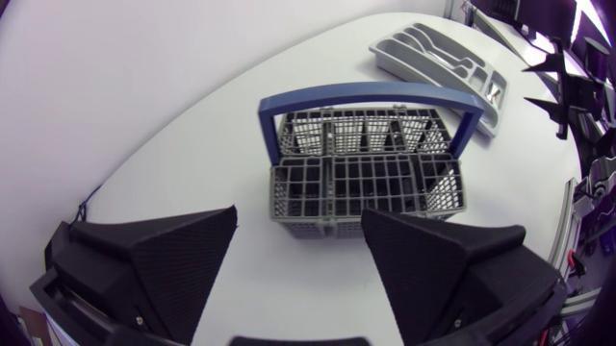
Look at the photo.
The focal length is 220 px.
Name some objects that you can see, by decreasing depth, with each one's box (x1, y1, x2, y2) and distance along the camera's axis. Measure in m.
- gray dishwasher cutlery basket: [370, 23, 507, 137], 0.432 m
- gray dishwasher cutlery basket: [259, 82, 483, 238], 0.239 m

